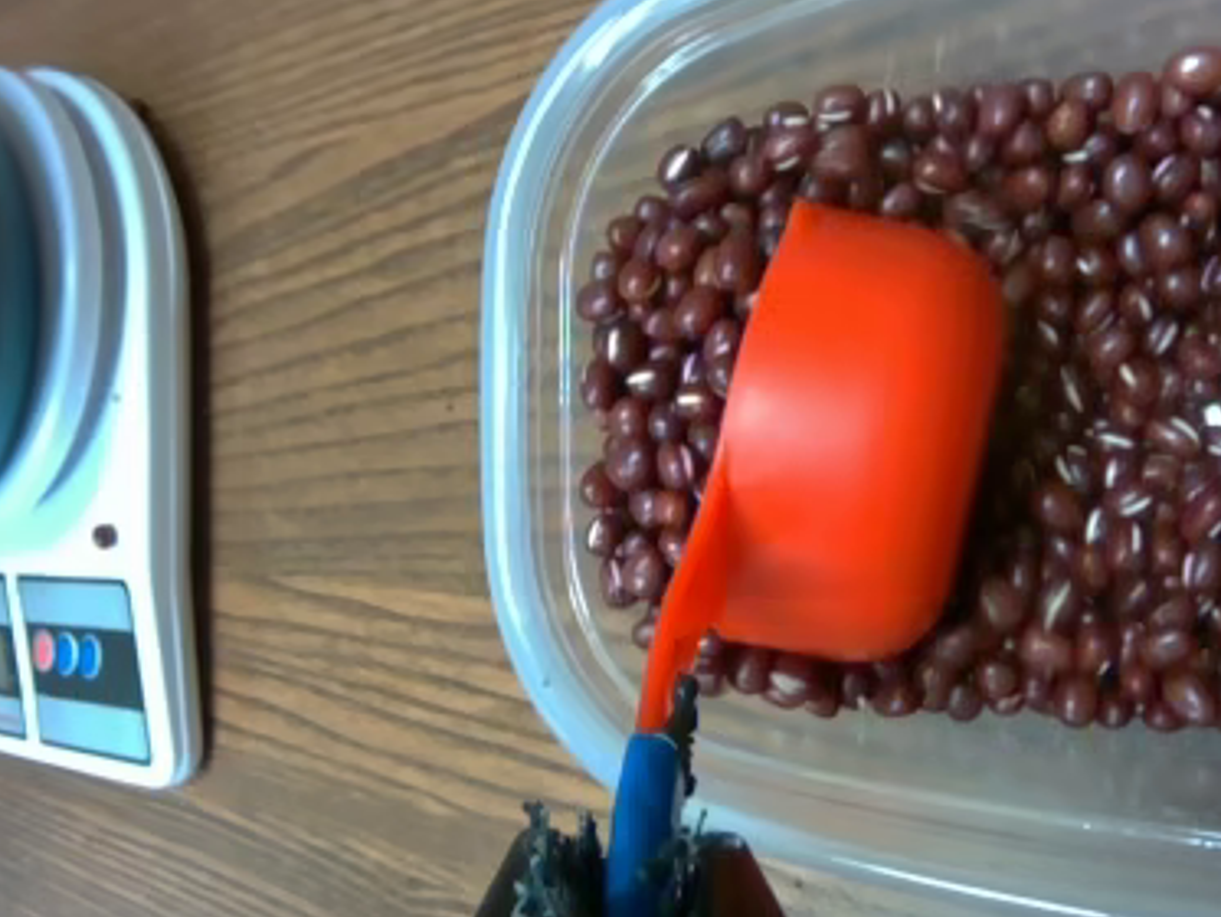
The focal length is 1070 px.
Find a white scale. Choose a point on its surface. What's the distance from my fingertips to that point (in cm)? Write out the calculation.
Where the fingertips would meet: pixel (664, 890), depth ≈ 9.5 cm
White scale: pixel (54, 587), depth ≈ 32.3 cm
Ahead = object depth − fingertip depth = 32.3 − 9.5 = 22.8 cm
Right of the fingertips ≈ -18.7 cm
Down from the fingertips ≈ -0.8 cm
Straight-line distance = √(ahead² + right² + down²) = √(22.8² + (-18.7)² + (-0.8)²) = 29.5 cm
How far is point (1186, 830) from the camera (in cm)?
16.8
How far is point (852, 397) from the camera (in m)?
0.130
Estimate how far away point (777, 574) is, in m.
0.136
